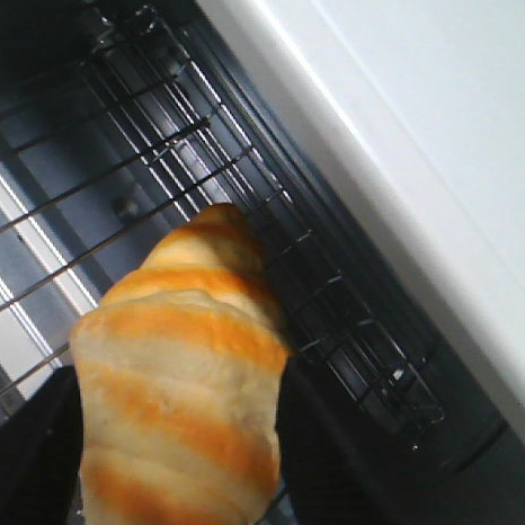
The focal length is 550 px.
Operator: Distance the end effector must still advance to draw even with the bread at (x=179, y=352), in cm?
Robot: 4.4 centimeters.
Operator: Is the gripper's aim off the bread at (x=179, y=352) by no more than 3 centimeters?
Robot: Yes.
